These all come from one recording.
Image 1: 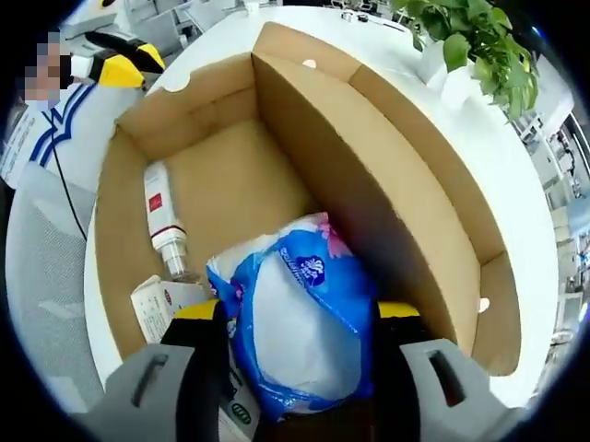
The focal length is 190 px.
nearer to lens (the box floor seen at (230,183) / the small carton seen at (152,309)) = the small carton
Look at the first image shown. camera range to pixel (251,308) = 3.4 inches
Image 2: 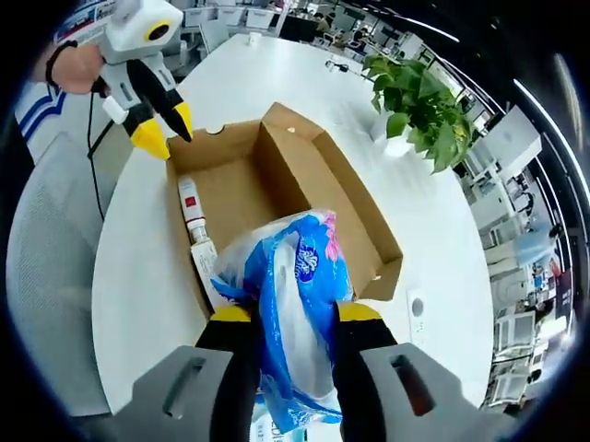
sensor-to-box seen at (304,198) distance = 9.5 inches
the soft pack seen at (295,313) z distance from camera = 3.0 inches
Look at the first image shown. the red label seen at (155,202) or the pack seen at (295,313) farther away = the red label
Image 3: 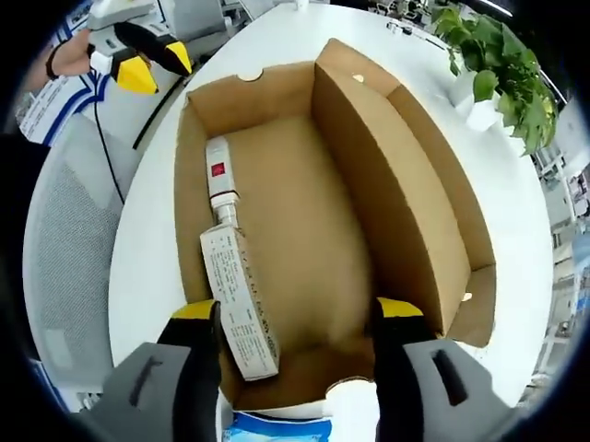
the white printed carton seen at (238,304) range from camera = 4.7 inches
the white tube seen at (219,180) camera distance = 7.3 inches
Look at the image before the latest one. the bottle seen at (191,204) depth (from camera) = 9.7 inches
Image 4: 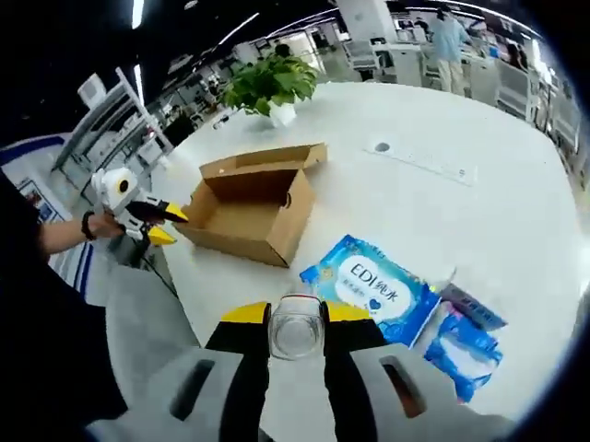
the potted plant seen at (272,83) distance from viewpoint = 21.9 inches
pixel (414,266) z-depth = 9.8 inches
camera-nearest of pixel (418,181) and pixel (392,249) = pixel (392,249)
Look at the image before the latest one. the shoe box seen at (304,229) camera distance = 7.8 inches
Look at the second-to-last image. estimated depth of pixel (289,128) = 9.4 inches
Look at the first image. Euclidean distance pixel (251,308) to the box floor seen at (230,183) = 4.9 inches
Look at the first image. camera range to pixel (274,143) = 7.6 inches
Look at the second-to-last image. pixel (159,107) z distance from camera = 48.9 inches
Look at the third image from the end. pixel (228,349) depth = 2.3 inches
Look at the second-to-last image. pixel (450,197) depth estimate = 7.6 inches
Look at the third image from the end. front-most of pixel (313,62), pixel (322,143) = pixel (322,143)
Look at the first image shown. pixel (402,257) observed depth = 3.2 inches
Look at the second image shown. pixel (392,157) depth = 20.5 inches
